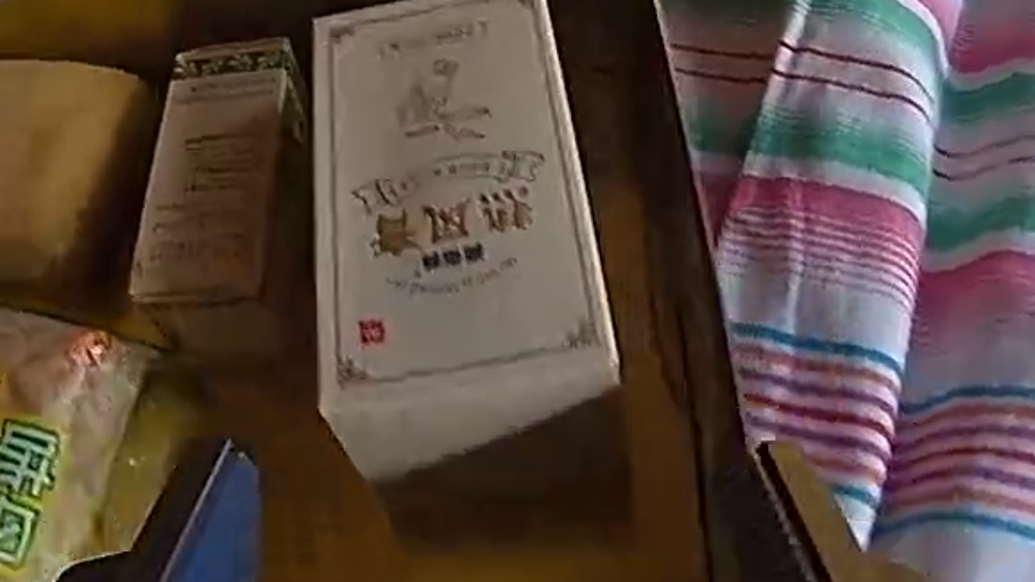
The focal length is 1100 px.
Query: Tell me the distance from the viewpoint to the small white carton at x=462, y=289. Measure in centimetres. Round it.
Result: About 19 cm.
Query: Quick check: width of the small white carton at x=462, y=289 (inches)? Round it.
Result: About 2 in.
